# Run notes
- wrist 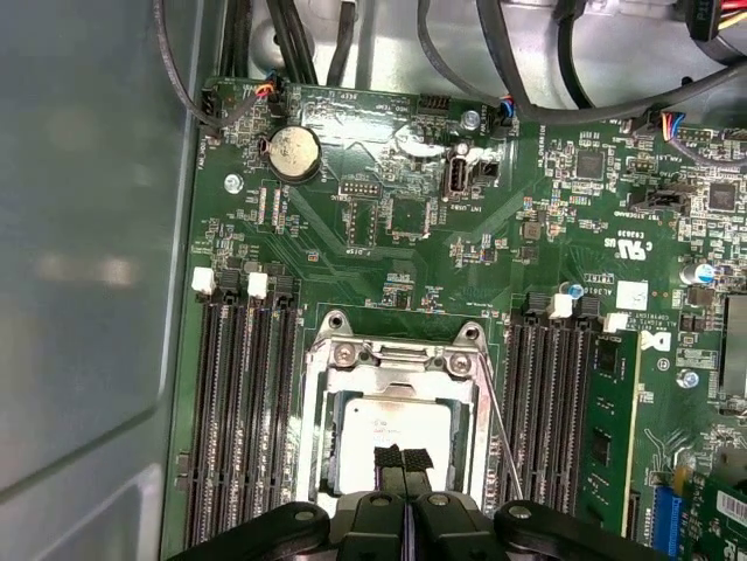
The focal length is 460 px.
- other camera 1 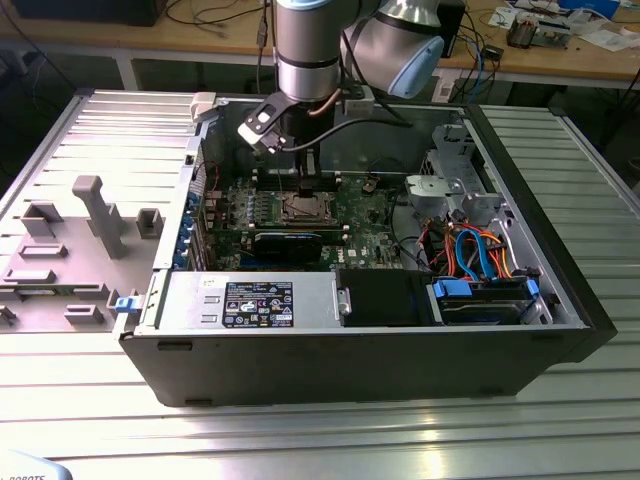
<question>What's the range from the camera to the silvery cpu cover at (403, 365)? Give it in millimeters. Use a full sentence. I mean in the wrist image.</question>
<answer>The silvery cpu cover at (403, 365) lies at roughly 183 mm from the camera.</answer>
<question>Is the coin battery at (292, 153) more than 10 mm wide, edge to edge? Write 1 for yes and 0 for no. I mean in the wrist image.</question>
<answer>1</answer>
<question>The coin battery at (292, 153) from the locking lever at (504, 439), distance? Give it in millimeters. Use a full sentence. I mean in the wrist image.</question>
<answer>The actual distance between the coin battery at (292, 153) and the locking lever at (504, 439) is close to 143 mm.</answer>
